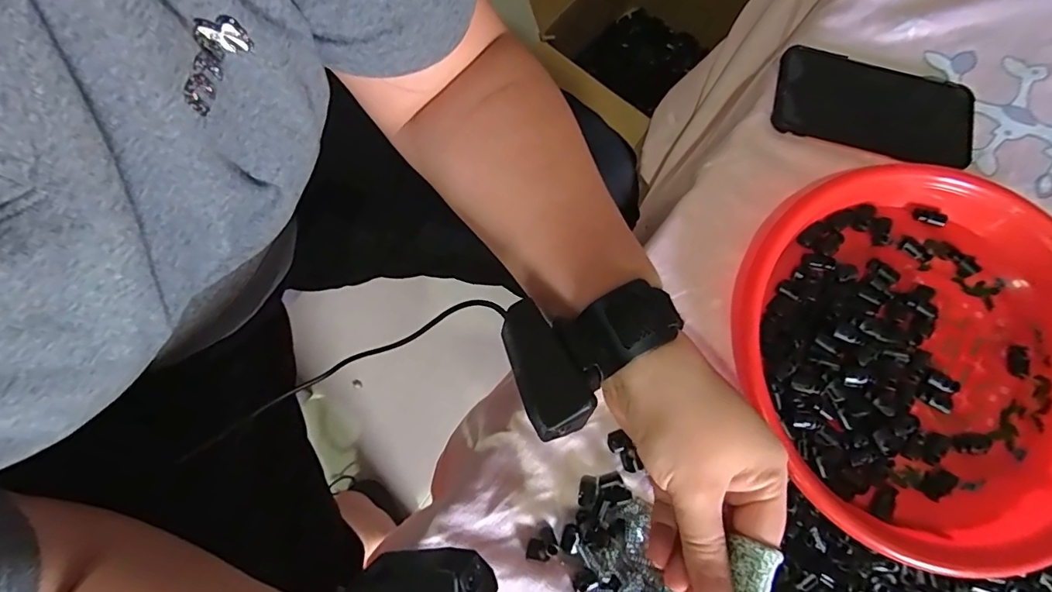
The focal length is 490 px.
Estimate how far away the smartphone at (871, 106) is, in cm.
37.5
